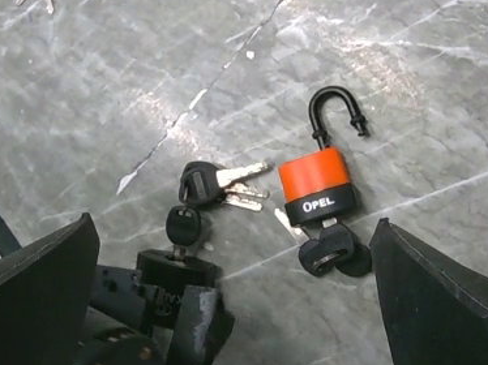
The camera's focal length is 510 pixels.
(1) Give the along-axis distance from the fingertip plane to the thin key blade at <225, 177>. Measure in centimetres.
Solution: 15.1 centimetres
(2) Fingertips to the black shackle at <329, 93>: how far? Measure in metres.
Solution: 0.216 metres
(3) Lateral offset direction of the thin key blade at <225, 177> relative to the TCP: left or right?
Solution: Left
